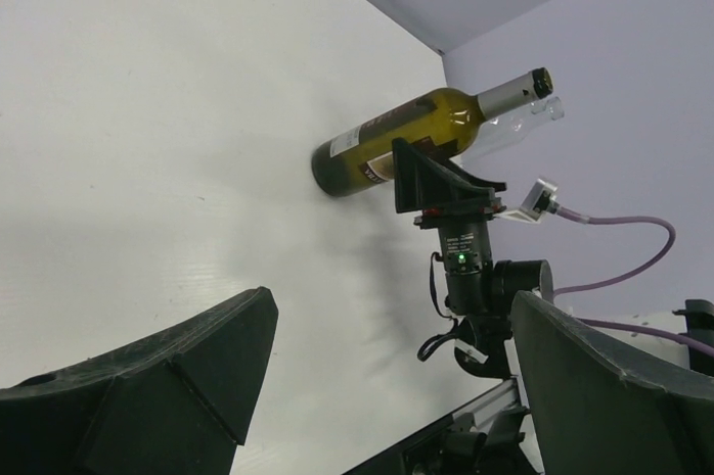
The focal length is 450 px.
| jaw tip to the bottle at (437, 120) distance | 340 mm |
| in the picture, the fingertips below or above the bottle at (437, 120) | below |
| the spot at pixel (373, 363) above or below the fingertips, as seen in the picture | below |
